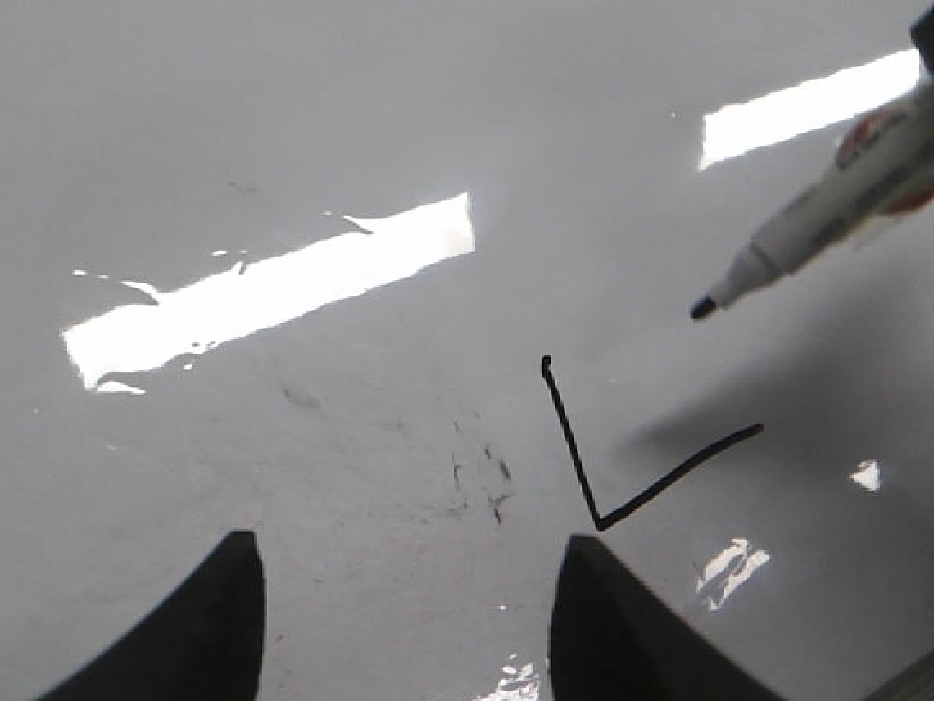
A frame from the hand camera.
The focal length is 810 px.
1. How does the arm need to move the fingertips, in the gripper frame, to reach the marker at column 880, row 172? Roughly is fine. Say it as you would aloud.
Right: eleven centimetres; up: five centimetres; forward: ten centimetres
